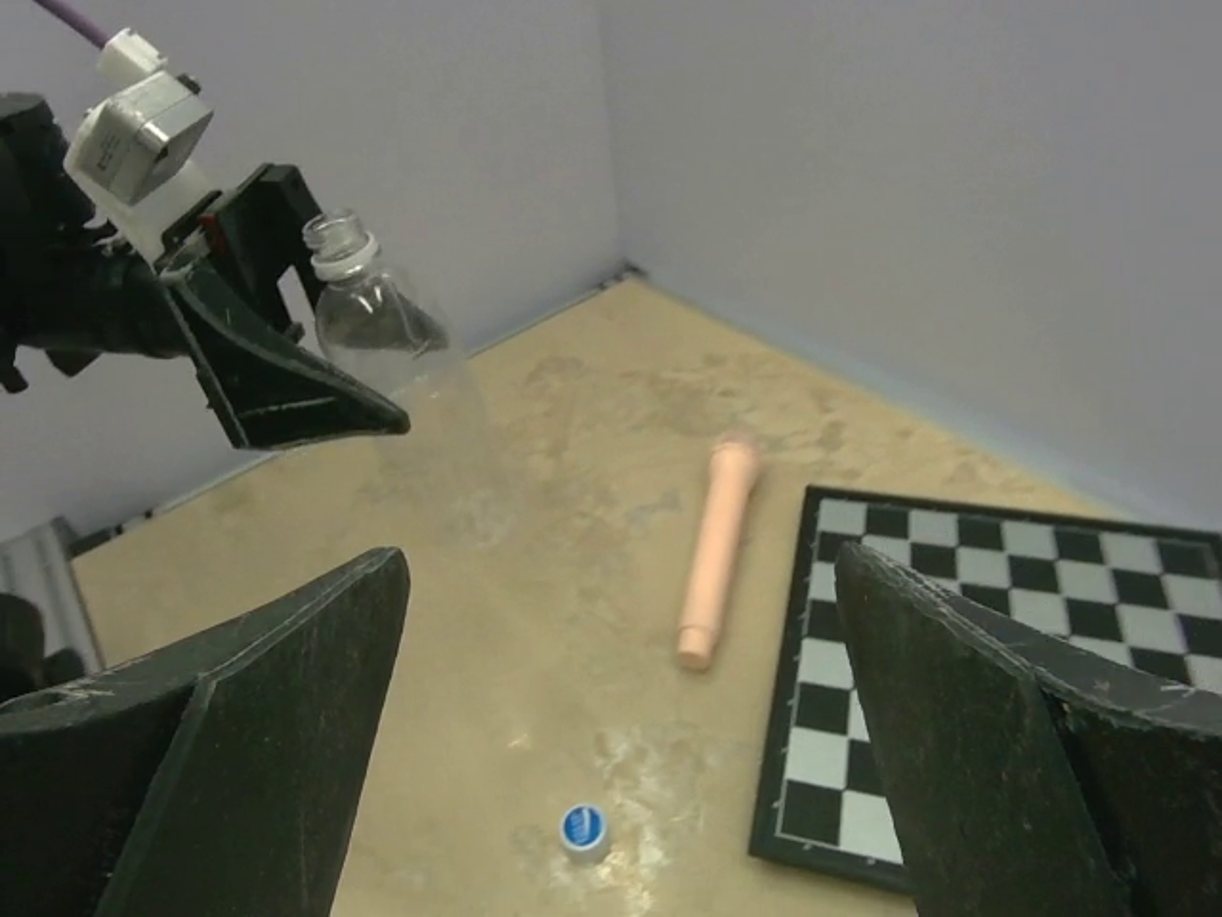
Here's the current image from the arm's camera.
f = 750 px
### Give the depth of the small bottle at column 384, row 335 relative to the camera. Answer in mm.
359

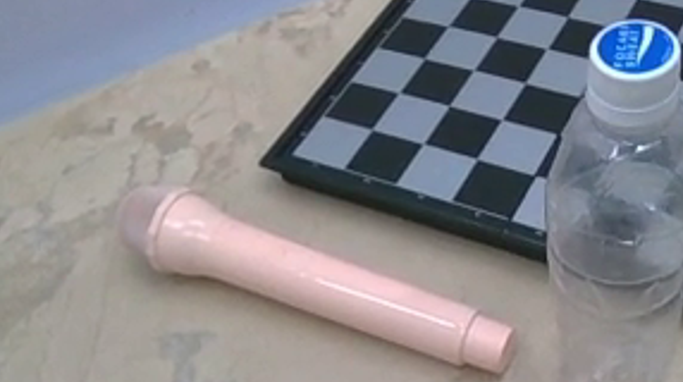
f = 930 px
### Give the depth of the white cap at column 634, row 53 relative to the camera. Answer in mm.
301

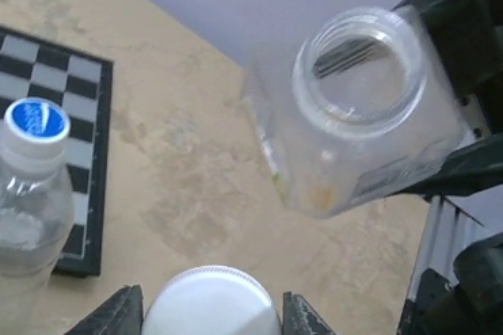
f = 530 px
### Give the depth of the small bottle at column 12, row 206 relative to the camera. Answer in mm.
266

